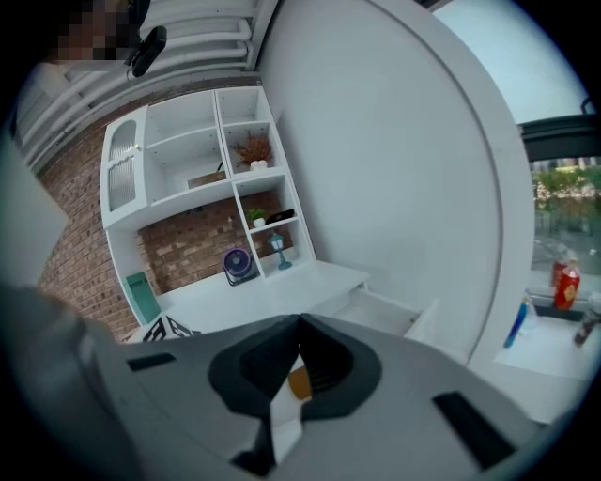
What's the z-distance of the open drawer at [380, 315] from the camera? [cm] It's 36.9 cm away.
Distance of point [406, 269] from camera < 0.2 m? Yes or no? no
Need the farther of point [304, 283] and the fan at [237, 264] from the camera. The fan at [237, 264] is further away.
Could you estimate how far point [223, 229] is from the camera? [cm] About 85.2 cm from the camera.
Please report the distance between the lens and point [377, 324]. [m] Close to 0.364 m.
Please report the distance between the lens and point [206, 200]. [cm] About 69.1 cm.
